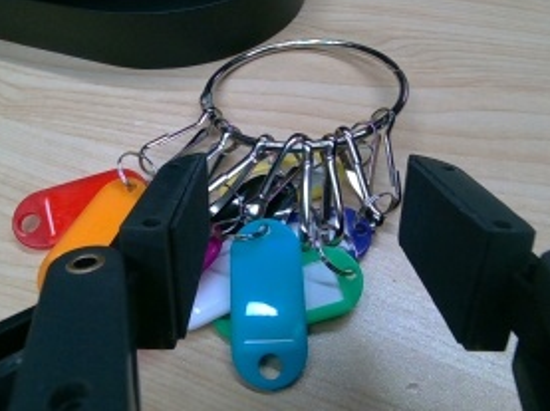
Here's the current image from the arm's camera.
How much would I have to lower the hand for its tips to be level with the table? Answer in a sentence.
I'd estimate 3.9 cm.
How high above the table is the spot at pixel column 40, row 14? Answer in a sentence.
Its height is 2.3 cm.
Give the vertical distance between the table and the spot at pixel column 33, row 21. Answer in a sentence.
Its height is 1.8 cm.
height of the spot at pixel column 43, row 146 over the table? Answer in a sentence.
Its height is 0.0 cm.
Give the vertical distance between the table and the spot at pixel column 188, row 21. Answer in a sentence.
It's 2.5 cm up.
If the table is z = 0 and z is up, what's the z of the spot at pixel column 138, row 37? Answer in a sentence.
It's 1.8 cm up.
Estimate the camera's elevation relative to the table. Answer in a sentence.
It's 13.1 cm up.
